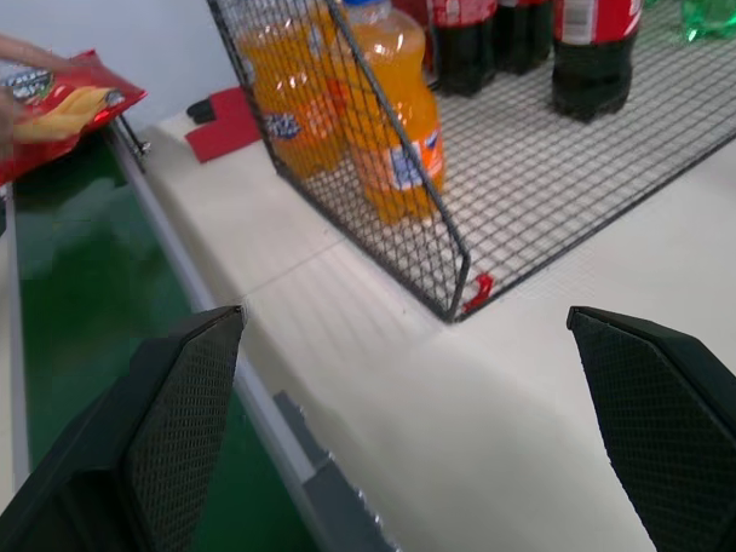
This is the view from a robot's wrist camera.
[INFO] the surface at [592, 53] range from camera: 34.6 cm
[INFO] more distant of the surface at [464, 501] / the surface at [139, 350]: The surface at [464, 501]
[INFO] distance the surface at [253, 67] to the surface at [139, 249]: 17.2 cm
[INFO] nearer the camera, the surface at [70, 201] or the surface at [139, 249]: The surface at [139, 249]
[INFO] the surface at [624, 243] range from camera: 28.7 cm
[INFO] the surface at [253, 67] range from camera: 35.6 cm
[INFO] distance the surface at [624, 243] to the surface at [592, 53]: 15.3 cm
